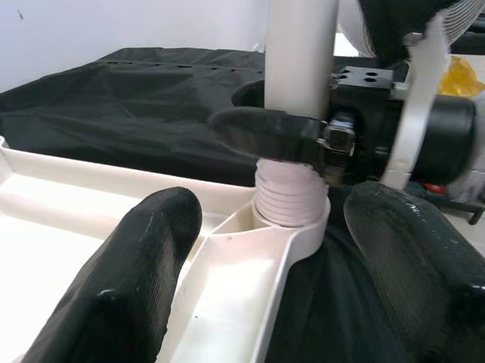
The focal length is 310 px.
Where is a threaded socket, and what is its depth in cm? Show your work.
Pixel: (292, 200)
Endpoints: (255, 190), (328, 200)
Size in the image = √((328 - 255)² + (200 - 190)²) = 74 px
Actual size ≈ 5.0 cm
Distance from the camera = focal length · actual size / size in the image = 310 · 5.0 / 74 = 20.9 cm
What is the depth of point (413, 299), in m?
0.07
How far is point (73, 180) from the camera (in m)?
0.28
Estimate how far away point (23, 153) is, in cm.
28.1
